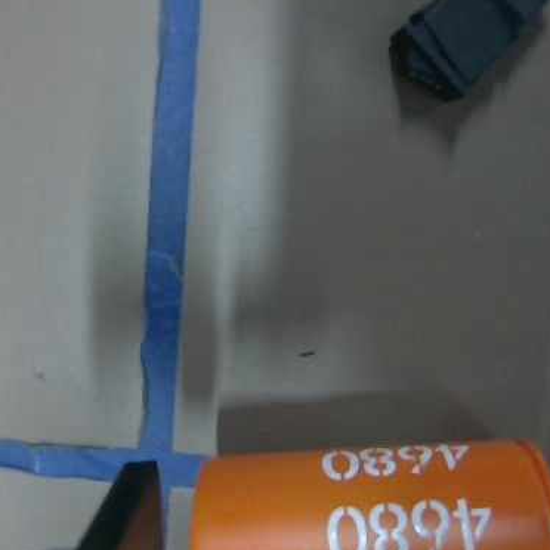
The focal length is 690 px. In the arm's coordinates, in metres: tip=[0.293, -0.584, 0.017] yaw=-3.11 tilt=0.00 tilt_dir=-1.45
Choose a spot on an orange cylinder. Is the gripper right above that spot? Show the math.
Orange cylinder: at (373, 491)
Spot straight below the gripper: (363, 473)
Error right in the image ≈ 0.002 m
Error up in the image ≈ 0.001 m
Image right, in the arm's axes = (cos(yaw), sin(yaw)) = (cos(-3.11), sin(-3.11)) = (-1.000, -0.032)
Image up, in the arm's axes = (-sin(yaw), cos(yaw)) = (0.032, -1.000)
Move = error right * image right + error up * image up = 0.002 * (-1.000, -0.032) + 0.001 * (0.032, -1.000) = (-0.002, -0.001) m
Target = tip + move = (0.293, -0.584) + (-0.002, -0.001) = (0.291, -0.585) m
Length of the move = sqrt((-0.002)^2 + (-0.001)^2) = 0.002 m
Lined up (within 0.02 m)? 0.002 < 0.02, so yes
